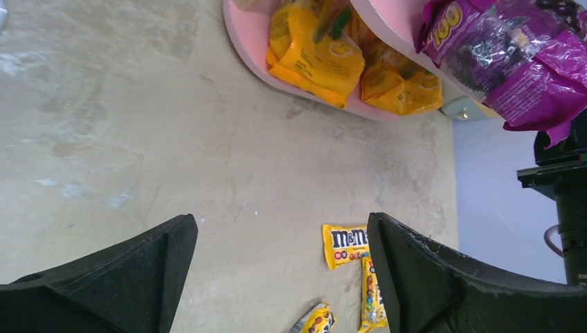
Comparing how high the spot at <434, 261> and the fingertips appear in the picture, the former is lower.
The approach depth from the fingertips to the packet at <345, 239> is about 14.7 centimetres.
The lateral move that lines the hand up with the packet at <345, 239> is 8.1 centimetres to the right.
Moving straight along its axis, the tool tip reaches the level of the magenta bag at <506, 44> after 13.9 centimetres.
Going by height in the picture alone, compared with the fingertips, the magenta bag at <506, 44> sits higher.
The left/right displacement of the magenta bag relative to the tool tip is 16.6 centimetres to the right.
